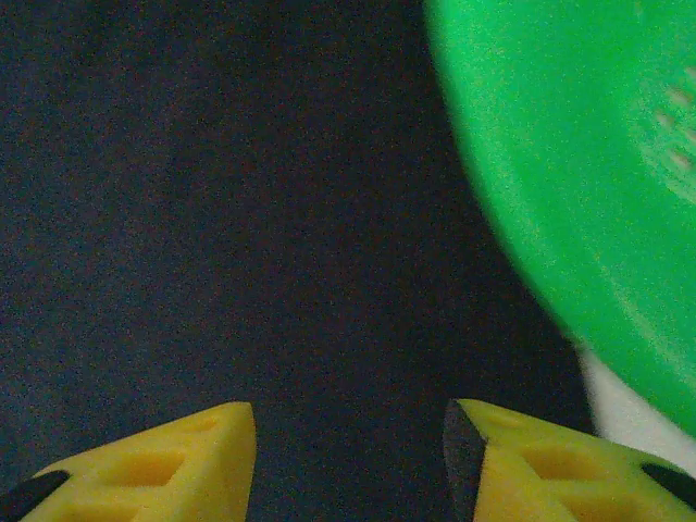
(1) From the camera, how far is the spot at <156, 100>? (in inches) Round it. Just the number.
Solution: 7
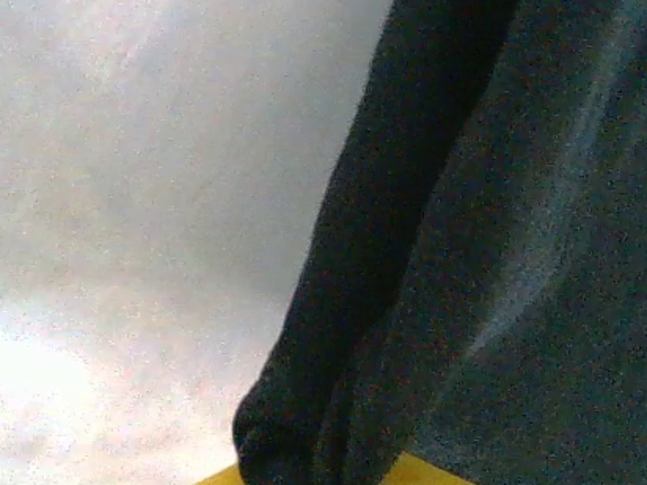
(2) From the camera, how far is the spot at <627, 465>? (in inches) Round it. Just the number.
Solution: 8
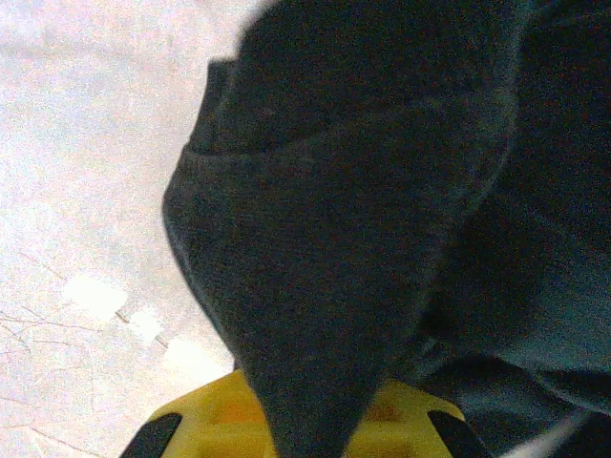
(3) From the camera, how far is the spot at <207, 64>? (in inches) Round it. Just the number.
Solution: 4
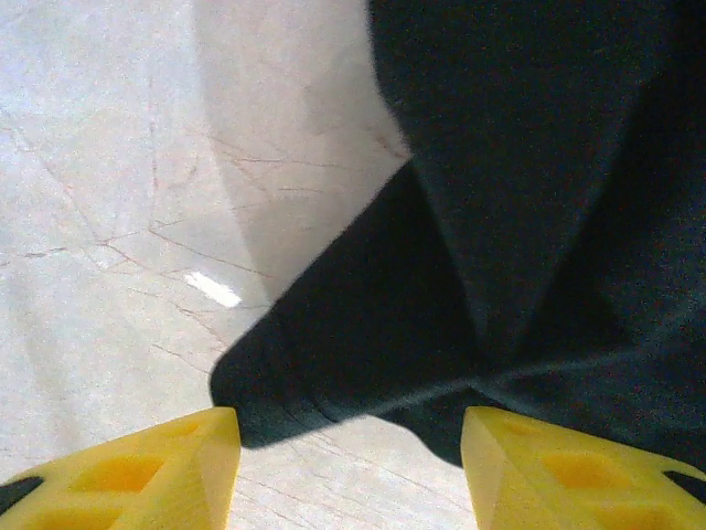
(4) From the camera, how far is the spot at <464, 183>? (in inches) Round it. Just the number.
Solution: 3
